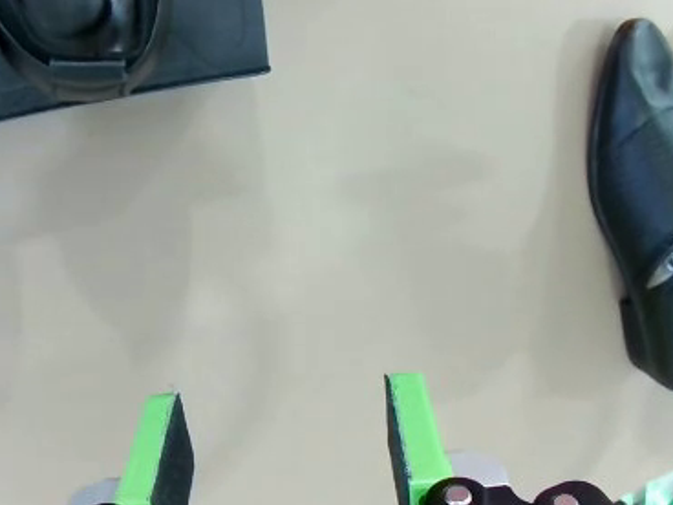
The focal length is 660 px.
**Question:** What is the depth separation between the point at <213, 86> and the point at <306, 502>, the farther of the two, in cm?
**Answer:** 6.7 cm

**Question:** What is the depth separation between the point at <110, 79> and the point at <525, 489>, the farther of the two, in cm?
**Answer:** 28.8 cm

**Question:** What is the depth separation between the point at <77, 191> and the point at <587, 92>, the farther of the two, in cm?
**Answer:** 9.6 cm

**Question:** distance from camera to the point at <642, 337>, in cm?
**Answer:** 46.1 cm

